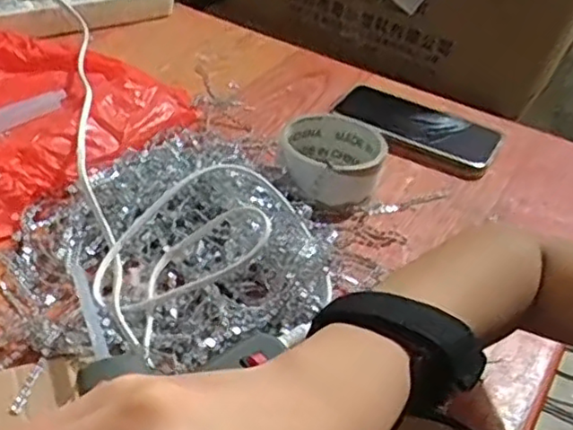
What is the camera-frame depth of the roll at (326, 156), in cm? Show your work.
Edges: (278, 153), (387, 153)
Real size parallel to the image plane ≈ 8.7 cm
Size in pixels = 387 - 278 = 109 px
Focal length ≈ 660 px
Depth = focal length × real size / size in pixels = 660 × 8.7 / 109 = 52.7 cm
